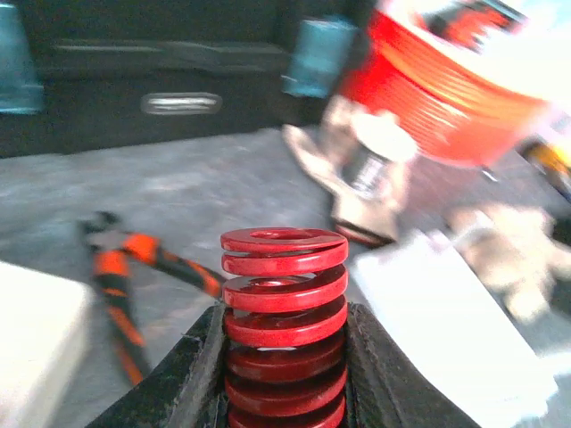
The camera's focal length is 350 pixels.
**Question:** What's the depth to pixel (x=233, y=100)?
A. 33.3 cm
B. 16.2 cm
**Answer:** A. 33.3 cm

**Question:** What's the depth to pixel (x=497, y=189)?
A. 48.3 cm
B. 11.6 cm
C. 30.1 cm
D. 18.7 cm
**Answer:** A. 48.3 cm

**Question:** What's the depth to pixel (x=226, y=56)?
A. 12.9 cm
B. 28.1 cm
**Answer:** B. 28.1 cm

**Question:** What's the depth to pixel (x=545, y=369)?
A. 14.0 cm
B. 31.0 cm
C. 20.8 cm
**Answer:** B. 31.0 cm

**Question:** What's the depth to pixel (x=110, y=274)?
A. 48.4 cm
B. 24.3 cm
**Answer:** B. 24.3 cm

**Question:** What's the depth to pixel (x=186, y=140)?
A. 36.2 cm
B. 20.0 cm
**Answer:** A. 36.2 cm

